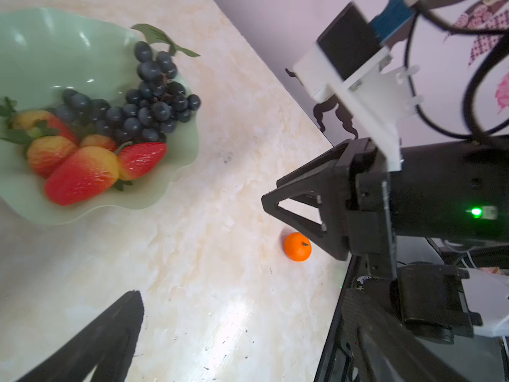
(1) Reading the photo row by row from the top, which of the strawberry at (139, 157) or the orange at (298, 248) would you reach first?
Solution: the strawberry
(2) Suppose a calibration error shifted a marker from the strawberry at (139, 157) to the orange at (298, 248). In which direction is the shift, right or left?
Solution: right
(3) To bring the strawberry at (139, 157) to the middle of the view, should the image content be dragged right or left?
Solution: right
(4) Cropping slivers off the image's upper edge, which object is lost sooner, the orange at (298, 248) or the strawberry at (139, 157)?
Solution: the strawberry
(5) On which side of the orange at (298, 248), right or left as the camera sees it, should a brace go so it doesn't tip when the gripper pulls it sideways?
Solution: left
